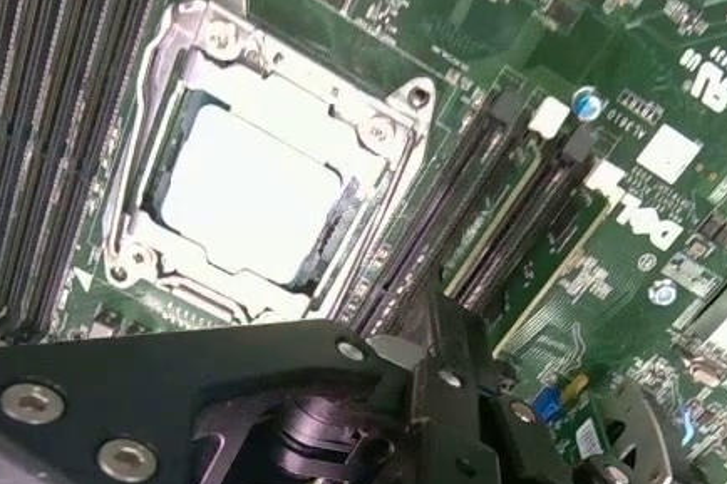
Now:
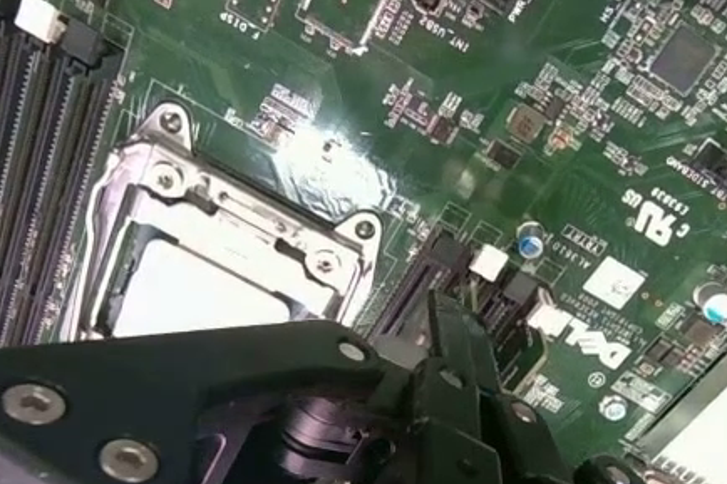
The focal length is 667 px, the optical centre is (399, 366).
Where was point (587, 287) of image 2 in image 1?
[640, 159]
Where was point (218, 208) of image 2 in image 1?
[272, 72]
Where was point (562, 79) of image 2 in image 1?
out of view
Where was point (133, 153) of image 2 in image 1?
[187, 13]
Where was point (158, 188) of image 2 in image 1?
[211, 49]
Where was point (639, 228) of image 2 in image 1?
[695, 93]
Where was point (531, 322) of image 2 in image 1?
[588, 184]
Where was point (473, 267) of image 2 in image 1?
[532, 125]
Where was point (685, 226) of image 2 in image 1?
out of view
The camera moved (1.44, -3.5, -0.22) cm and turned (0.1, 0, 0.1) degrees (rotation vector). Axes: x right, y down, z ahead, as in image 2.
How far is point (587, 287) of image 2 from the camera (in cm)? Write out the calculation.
Same point in image 1: (640, 159)
Lens distortion: small
With the camera's turn undone = (640, 159) rotated by (-0.1, 0, -0.1) degrees = (640, 160)
Shift in y = 160 - 287 = -127 px
Pixels from centre = 160 - 366 = -206 px
Depth = (focal length * move down - pixels from centre * move ahead) / shift = (667 * (-3.5) - (-206) * (-0.22)) / (-127) = (-2334.5 - 45.32) / (-127) = -2379.82 / (-127) = 18.7 cm
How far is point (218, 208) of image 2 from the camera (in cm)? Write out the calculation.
Same point in image 1: (272, 72)
Lens distortion: small
With the camera's turn undone = (272, 72) rotated by (-0.1, 0, -0.1) degrees = (272, 74)
Shift in y = 74 - 208 = -134 px
Pixels from centre = 74 - 366 = -292 px
Depth = (focal length * move down - pixels from centre * move ahead) / shift = (667 * (-3.5) - (-292) * (-0.22)) / (-134) = (-2334.5 - 64.24) / (-134) = -2398.74 / (-134) = 17.9 cm
